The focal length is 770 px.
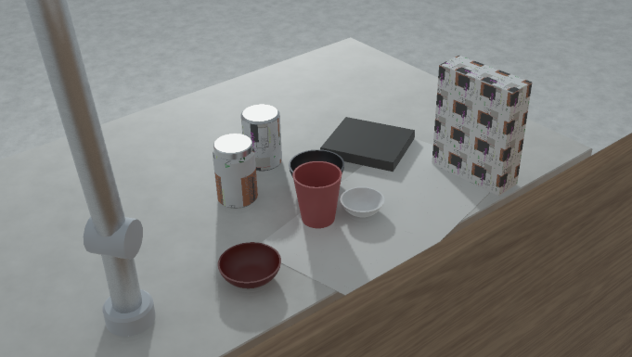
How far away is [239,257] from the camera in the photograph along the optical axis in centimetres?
125.2

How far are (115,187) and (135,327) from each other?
0.756 feet

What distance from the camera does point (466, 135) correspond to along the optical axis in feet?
4.600

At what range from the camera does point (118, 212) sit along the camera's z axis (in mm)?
1025

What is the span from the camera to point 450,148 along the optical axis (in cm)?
144.5

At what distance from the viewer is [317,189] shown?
1273mm

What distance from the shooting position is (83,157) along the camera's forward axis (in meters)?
0.953

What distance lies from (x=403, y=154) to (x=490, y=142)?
0.206 metres

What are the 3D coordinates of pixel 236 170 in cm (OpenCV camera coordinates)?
(-13.8, -1.4, 133.7)

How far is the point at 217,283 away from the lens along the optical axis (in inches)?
48.05

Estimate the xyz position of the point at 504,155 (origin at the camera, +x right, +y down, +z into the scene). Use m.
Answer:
(0.329, -0.041, 1.354)

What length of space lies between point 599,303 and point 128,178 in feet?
2.919

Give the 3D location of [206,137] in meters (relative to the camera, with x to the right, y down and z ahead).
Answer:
(-0.227, -0.085, 1.600)

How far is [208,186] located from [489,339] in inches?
29.76

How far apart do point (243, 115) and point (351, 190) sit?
252 millimetres

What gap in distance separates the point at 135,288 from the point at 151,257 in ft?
0.575

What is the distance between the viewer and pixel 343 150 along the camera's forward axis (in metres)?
1.504

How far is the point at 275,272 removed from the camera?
1.192 m
